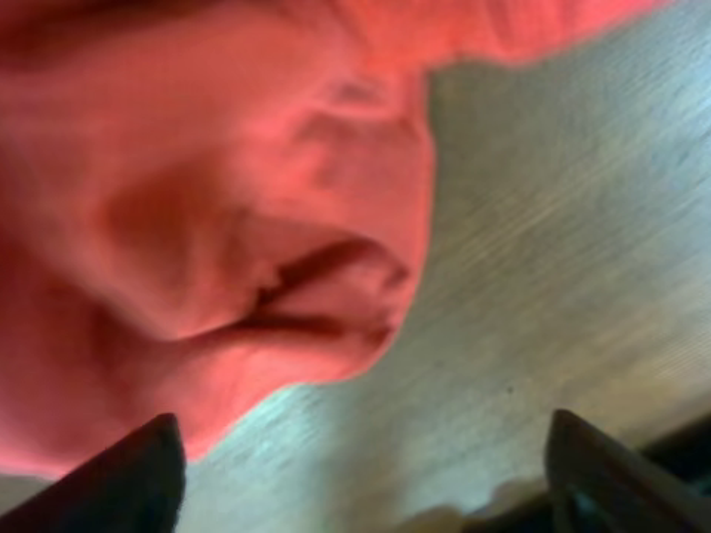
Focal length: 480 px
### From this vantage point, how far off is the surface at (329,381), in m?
~0.198 metres.

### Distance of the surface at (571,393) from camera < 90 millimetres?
No.

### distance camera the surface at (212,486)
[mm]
~235 millimetres.

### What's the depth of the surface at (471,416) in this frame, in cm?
~21.2 centimetres.

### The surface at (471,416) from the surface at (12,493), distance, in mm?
~223 millimetres.

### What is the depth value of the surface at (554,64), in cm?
~13.5 centimetres.

